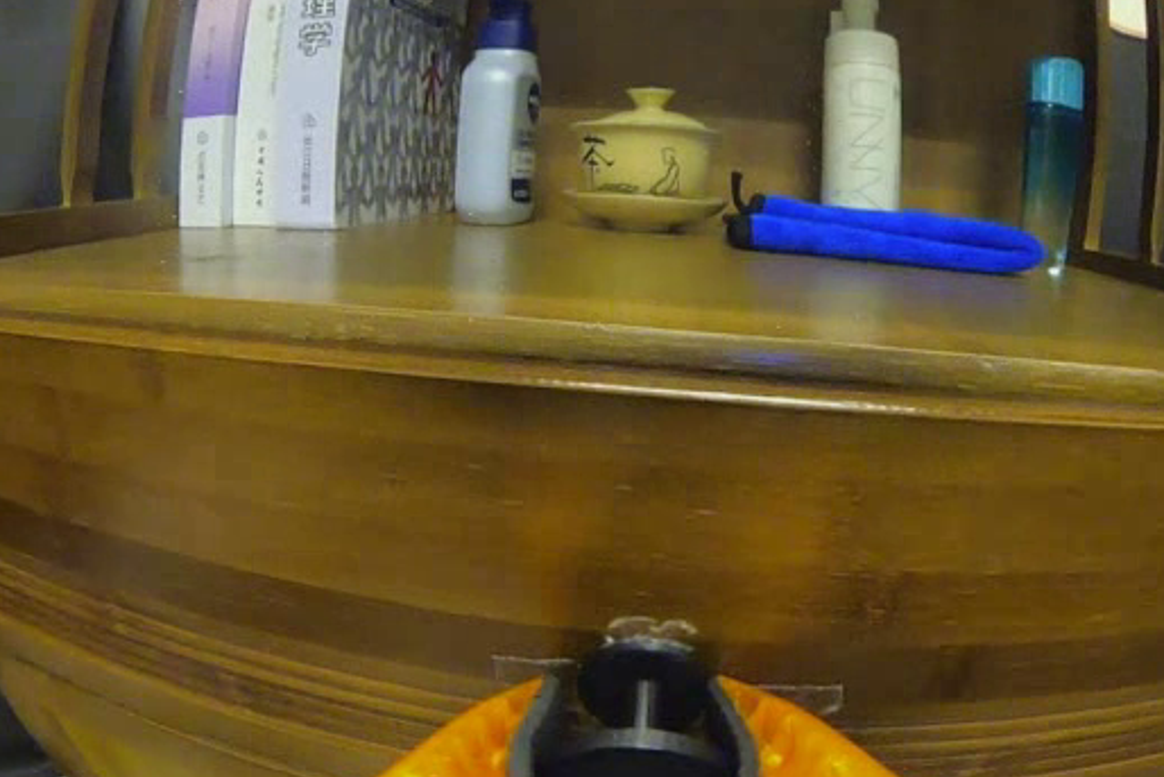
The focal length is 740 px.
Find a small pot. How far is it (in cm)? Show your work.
Pixel: (648, 146)
Edge pixels: (580, 142), (719, 142)
Span in the image = 719 - 580 = 139 px
Physical span ~ 6.8 cm
Depth = focal length * physical span / span in the image = 740 * 6.8 / 139 = 36.2 cm
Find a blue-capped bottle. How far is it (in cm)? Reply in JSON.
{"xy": [1051, 78], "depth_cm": 33.3}
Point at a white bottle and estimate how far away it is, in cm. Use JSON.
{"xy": [497, 78], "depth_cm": 32.7}
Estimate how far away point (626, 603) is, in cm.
13.8
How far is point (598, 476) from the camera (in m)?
0.132
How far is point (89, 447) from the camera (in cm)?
14.2
